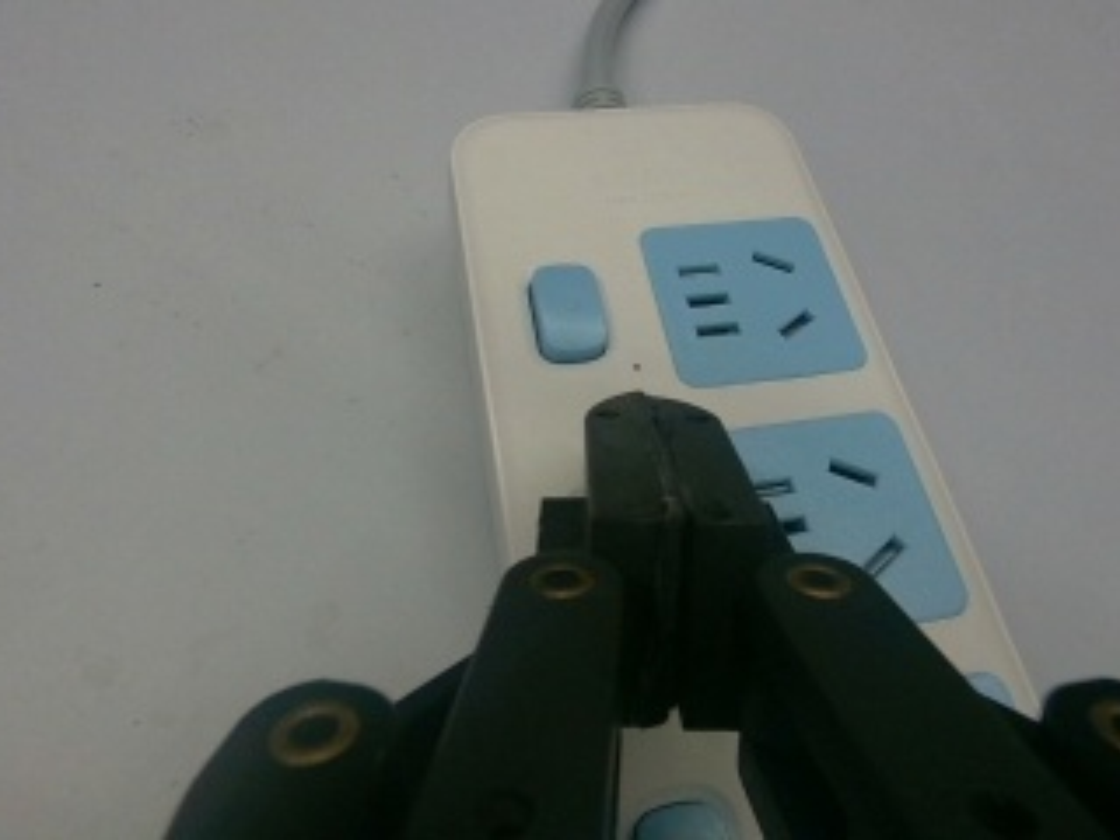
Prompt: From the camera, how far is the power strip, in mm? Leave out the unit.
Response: 134

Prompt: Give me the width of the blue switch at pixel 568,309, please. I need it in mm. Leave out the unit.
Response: 12

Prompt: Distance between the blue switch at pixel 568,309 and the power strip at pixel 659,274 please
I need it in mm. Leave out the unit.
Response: 19

